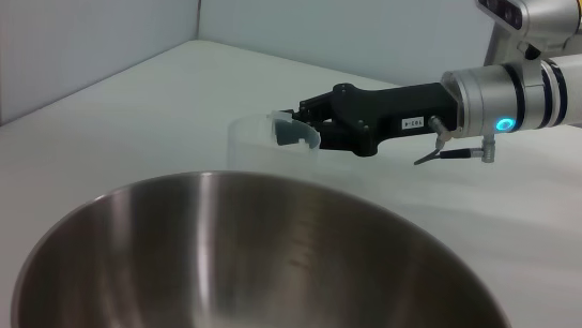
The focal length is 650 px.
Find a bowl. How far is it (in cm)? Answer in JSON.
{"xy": [200, 264], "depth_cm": 39.1}
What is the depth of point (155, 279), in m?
0.376
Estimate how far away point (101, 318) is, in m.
0.344
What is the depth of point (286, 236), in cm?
39.8
